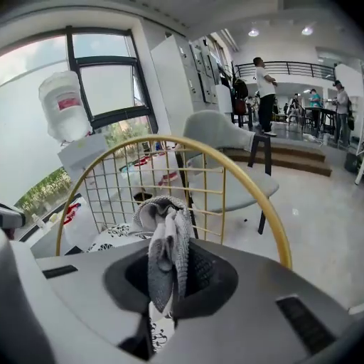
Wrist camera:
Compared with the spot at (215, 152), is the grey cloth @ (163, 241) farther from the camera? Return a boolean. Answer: false
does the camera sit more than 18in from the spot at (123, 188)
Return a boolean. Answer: true
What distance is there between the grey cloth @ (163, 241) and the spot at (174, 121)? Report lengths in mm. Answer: About 1478mm.
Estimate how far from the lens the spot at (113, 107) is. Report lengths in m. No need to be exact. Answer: It's 1.06m away.
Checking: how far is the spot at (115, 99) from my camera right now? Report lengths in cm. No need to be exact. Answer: It's about 105cm away.
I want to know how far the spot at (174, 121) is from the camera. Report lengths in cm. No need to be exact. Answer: Roughly 129cm.
